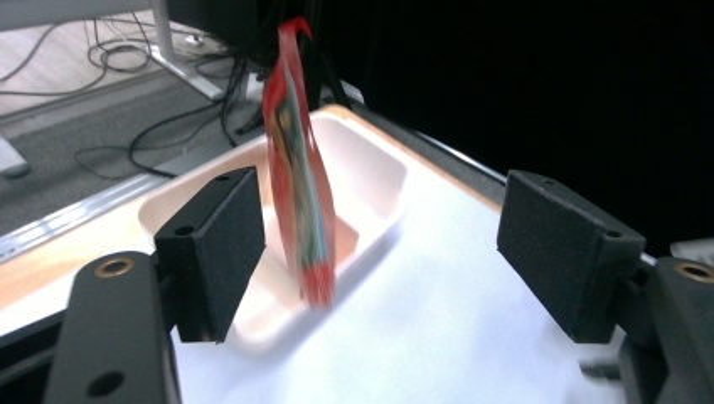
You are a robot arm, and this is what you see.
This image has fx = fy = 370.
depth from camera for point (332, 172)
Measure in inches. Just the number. 18.2
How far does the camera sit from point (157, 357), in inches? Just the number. 2.0
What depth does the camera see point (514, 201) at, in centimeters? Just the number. 10.2
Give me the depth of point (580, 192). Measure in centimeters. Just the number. 134.4
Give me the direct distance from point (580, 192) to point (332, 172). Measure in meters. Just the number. 1.230
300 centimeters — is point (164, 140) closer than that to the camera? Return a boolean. true
